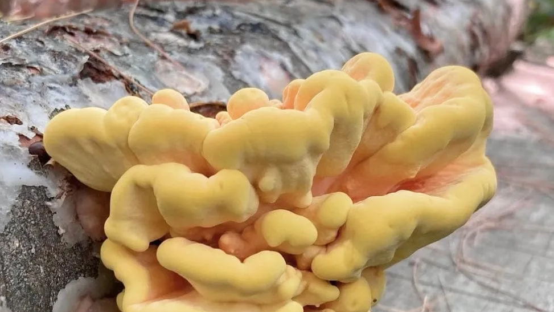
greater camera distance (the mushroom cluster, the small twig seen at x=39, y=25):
the small twig
